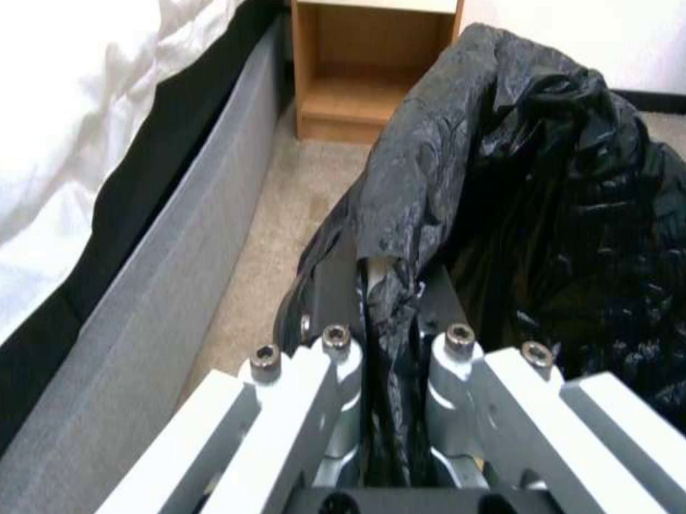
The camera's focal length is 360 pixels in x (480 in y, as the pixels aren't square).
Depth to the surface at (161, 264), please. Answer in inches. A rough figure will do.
Approximately 19 in.
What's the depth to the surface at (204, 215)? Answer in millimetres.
About 577 mm.
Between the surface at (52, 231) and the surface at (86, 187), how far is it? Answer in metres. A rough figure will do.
About 0.05 m apart.
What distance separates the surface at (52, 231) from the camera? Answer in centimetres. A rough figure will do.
About 25 cm from the camera.
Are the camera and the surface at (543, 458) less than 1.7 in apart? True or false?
false
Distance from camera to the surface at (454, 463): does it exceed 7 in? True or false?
false
